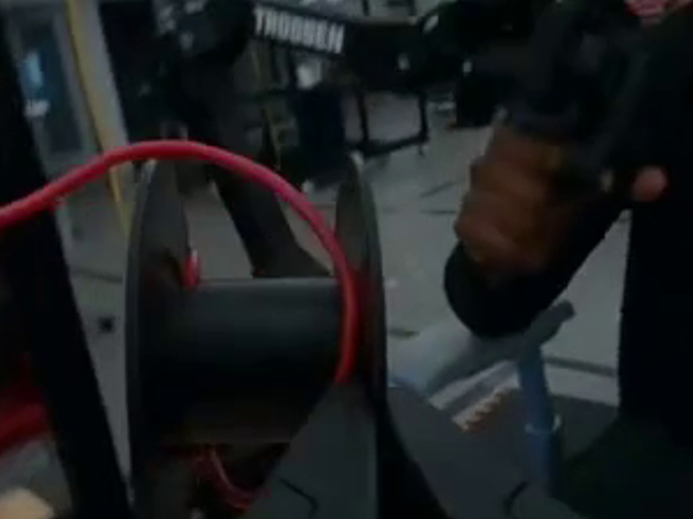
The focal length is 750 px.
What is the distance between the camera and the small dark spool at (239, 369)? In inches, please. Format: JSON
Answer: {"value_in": 4.5}
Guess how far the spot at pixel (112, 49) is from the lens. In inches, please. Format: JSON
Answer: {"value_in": 191.1}
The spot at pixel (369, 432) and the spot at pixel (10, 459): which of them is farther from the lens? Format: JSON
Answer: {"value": "spot at pixel (10, 459)"}
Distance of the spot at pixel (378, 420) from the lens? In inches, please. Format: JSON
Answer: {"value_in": 3.7}
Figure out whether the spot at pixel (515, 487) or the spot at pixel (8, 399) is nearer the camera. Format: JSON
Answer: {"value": "spot at pixel (515, 487)"}
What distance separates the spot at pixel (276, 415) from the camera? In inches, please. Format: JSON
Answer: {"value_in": 4.6}
